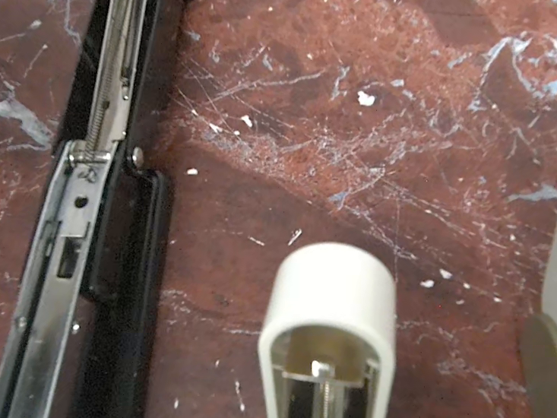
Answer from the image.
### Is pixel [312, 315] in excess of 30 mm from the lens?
Yes

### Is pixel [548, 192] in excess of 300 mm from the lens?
No

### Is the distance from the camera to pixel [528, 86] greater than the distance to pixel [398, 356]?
Yes

